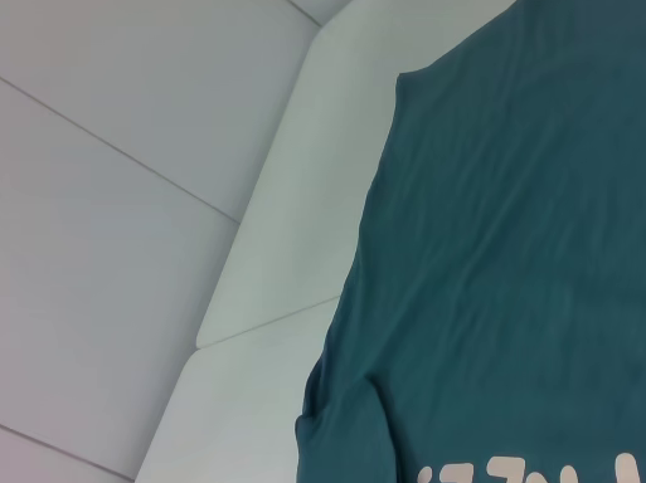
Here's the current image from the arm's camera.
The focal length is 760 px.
Operator: Tell me how far into the scene the point at (326, 156) sits, measured from the camera. (in mm) Digits only.
Robot: 952
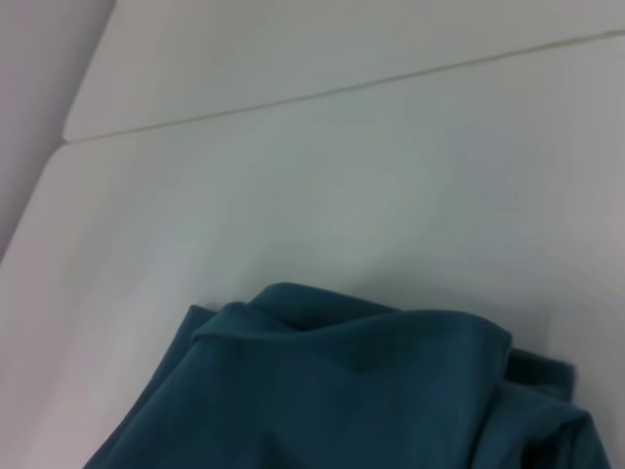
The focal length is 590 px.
Operator: Tell me how far into the scene the point at (384, 276) sits, measured from the camera. (in mm) Digits only.
Robot: 329
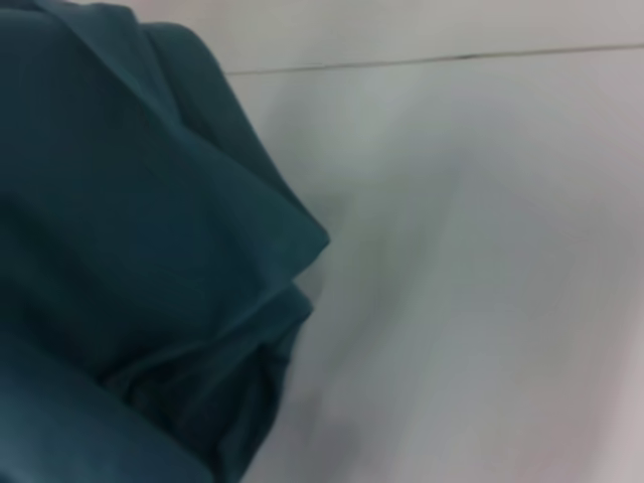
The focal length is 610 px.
Operator: Tell me how far into the scene the point at (538, 421) sits, measured from the camera. (in mm) Digits only.
Robot: 297
